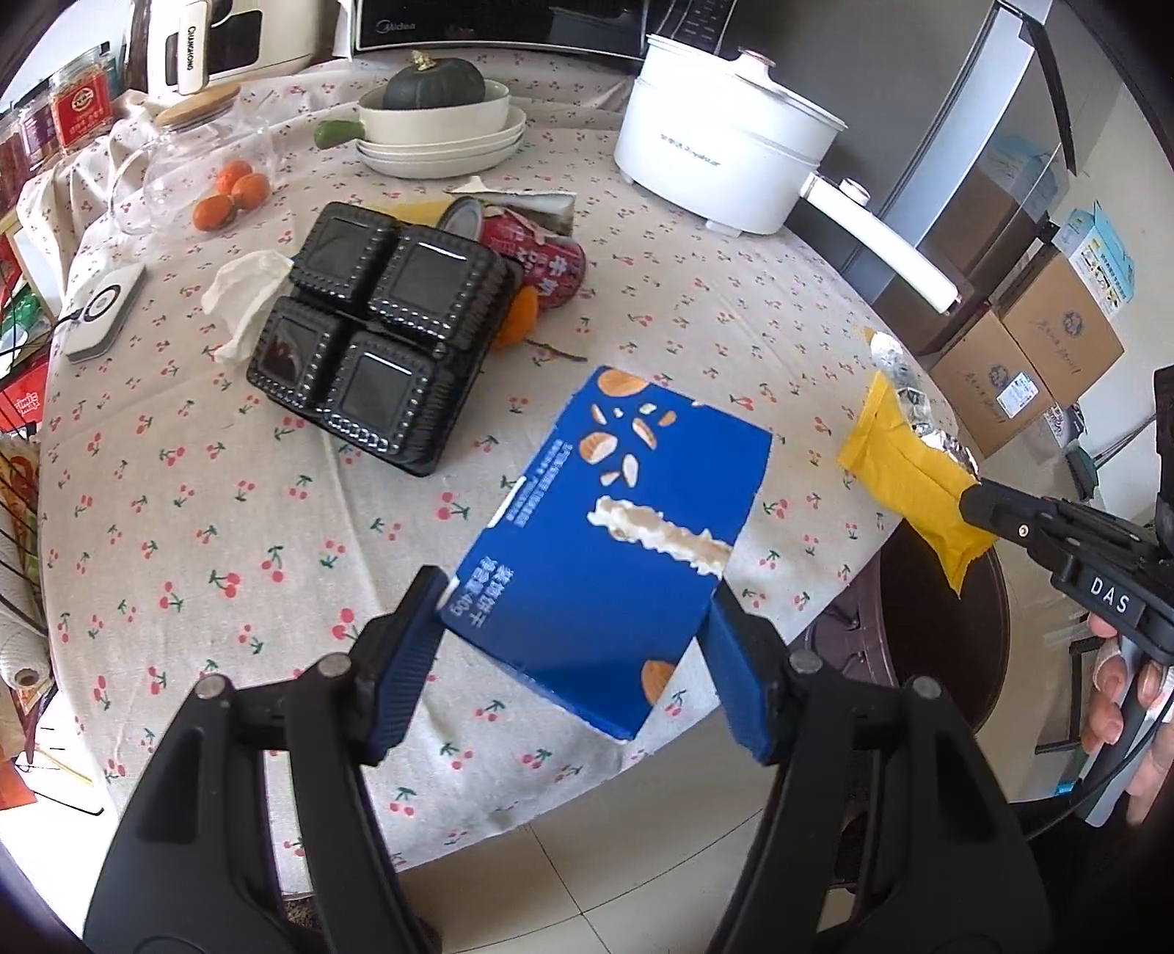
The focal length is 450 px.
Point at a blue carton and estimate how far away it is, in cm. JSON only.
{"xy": [593, 574], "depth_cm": 10.5}
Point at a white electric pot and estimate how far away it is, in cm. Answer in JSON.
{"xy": [711, 133], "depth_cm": 32.2}
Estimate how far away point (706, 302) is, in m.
0.326
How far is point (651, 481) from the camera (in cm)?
11.6
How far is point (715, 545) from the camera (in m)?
0.106
